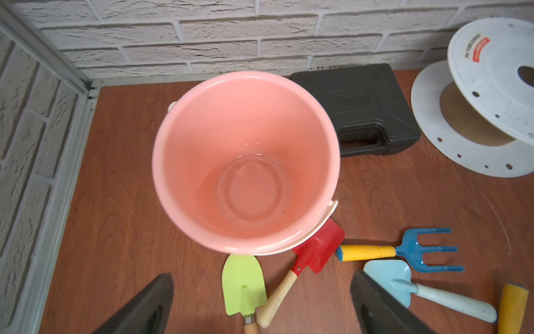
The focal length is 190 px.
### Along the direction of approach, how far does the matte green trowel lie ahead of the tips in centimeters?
15.5 cm

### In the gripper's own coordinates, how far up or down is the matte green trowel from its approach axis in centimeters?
Down: 23.3 cm

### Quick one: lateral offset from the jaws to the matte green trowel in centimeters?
Left: 3.5 cm

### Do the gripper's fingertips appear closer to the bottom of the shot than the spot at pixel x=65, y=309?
No

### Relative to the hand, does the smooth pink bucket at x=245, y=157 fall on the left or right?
Left

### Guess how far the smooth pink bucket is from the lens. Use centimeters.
40.6 cm

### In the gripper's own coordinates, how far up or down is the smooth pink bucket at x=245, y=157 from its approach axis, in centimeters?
Down: 6.9 cm

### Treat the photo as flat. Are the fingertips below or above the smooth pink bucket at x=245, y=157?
Below

